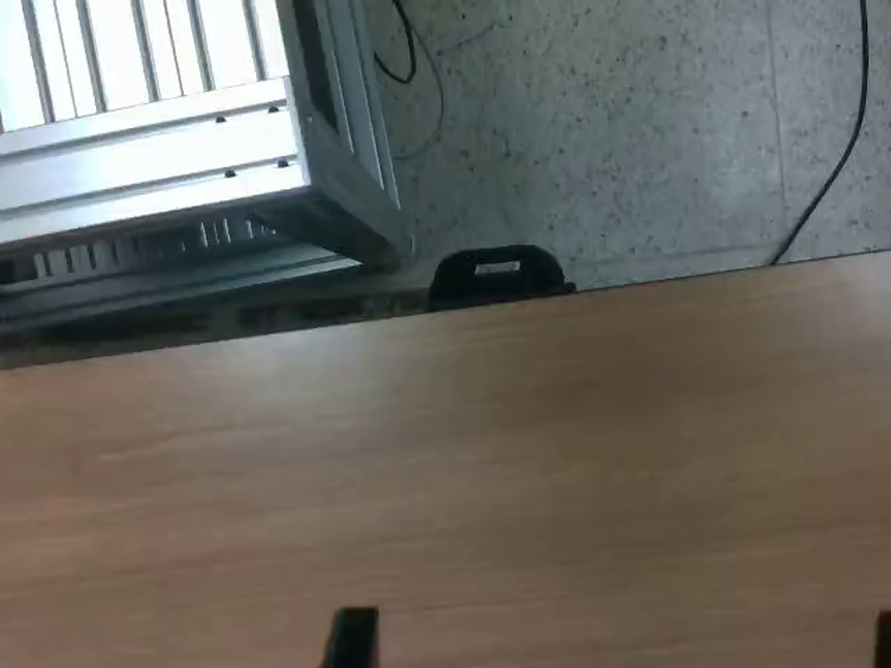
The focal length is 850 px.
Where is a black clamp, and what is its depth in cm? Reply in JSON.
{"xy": [494, 274], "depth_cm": 84.1}
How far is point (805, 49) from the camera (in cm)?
117.9
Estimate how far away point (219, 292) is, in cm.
112.1
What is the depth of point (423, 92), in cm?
120.5
